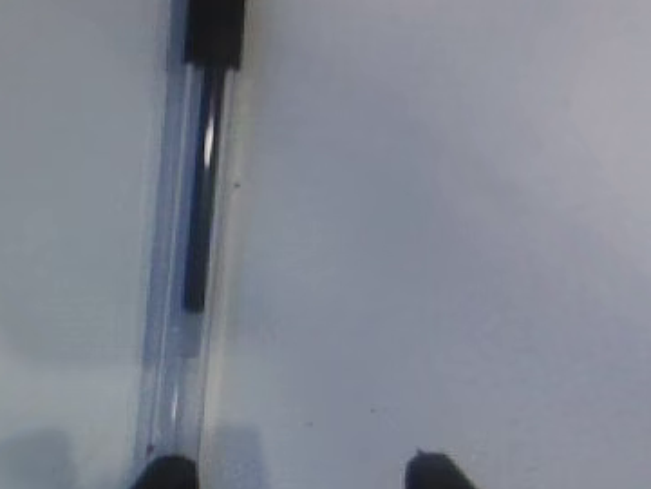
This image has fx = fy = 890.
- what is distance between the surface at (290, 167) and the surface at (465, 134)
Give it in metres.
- It's about 0.032 m.
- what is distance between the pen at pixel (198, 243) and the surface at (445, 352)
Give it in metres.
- It's about 0.048 m.
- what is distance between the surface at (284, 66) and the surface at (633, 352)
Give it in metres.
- It's about 0.081 m.
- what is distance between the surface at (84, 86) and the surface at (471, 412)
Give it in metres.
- It's about 0.089 m.
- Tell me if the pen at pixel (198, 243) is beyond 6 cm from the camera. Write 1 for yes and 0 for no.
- 1
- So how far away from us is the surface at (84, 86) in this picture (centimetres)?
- Maybe 15.4 cm.
